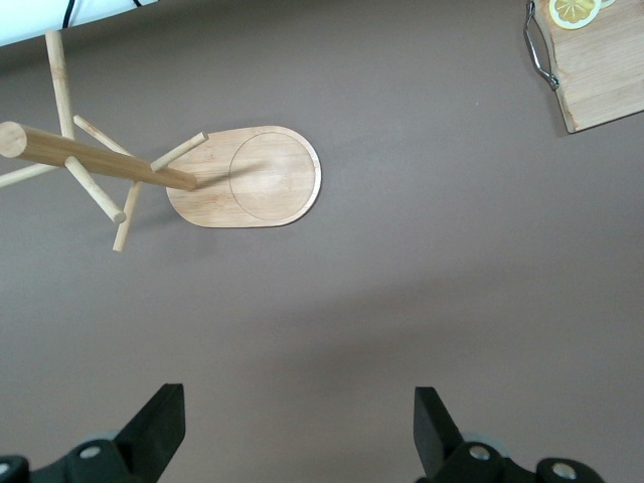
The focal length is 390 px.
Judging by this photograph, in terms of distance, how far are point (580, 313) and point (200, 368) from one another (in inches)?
20.79

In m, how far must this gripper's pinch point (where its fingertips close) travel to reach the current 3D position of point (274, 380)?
0.41

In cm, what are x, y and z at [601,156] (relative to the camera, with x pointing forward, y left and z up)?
(49.8, -35.6, 11.5)

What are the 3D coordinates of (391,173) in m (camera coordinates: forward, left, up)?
(0.521, -0.089, 0.097)

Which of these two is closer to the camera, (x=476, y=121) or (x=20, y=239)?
(x=476, y=121)

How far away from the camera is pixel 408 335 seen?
1.751 ft

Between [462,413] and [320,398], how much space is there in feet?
0.65

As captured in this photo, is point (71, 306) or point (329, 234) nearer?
point (329, 234)

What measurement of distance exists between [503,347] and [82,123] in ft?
1.90

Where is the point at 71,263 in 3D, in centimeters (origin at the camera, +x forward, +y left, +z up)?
(56.7, 37.1, -2.5)

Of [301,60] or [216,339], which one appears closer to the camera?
[301,60]

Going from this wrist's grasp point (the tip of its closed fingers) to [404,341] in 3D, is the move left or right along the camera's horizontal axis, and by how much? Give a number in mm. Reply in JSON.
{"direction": "right", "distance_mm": 118}

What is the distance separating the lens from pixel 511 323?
1.711 feet

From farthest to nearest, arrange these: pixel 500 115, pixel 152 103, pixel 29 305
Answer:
pixel 29 305 → pixel 152 103 → pixel 500 115

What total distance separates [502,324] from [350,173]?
0.946 feet

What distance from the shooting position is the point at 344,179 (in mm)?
527

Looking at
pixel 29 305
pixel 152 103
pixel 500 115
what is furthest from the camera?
pixel 29 305

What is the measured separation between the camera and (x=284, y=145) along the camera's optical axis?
0.52 metres

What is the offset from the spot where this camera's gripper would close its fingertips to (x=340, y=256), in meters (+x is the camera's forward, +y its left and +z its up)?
(0.370, -0.031, 0.048)

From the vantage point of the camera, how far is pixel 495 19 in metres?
0.50

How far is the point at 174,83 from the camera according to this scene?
1.760 ft

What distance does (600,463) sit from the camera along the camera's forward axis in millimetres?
524

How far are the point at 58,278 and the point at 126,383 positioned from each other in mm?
185

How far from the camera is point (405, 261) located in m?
0.53

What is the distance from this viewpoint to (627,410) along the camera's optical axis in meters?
0.52

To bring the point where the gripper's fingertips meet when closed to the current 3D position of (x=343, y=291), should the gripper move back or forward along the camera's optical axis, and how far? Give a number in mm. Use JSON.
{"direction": "forward", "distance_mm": 373}

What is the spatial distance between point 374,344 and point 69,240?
465 millimetres
